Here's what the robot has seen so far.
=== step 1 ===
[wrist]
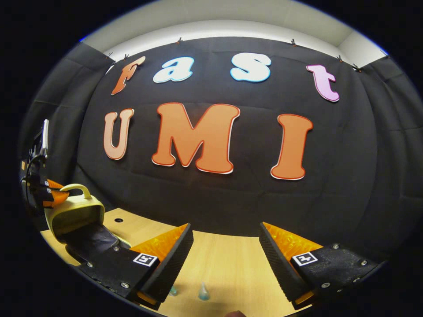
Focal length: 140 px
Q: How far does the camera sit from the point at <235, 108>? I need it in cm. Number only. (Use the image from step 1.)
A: 51.1
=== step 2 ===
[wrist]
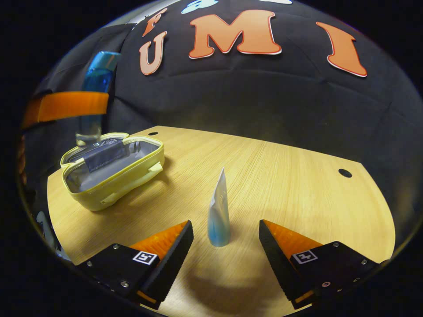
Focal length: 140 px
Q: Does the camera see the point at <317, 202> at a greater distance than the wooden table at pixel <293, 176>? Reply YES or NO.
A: NO.
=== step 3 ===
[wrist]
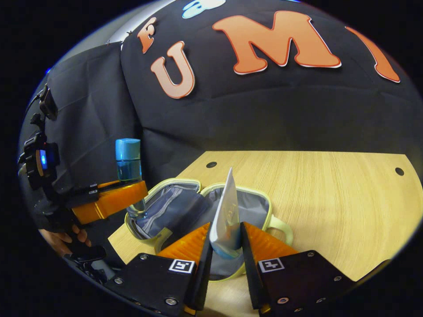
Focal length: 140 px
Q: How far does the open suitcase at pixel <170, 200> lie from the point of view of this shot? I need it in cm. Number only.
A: 44.5
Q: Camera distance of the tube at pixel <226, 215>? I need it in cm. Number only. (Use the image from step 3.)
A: 11.5
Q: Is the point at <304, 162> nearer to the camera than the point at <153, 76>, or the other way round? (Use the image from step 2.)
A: point at <304, 162>
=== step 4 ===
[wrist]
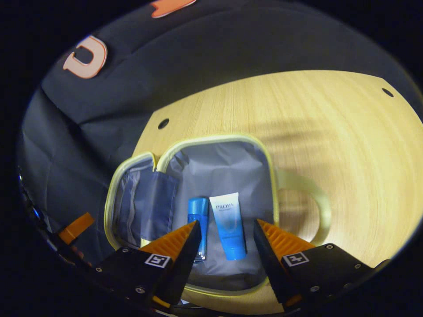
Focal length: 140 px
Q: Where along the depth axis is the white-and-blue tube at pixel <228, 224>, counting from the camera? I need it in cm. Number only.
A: 17.8
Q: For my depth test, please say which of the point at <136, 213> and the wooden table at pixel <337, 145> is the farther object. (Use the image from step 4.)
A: point at <136, 213>
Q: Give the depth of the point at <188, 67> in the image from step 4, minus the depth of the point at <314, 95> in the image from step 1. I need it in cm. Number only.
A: -12.0
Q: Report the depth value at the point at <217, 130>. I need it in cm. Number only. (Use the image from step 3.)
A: 61.8
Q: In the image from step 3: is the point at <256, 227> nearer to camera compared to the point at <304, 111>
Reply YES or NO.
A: YES.
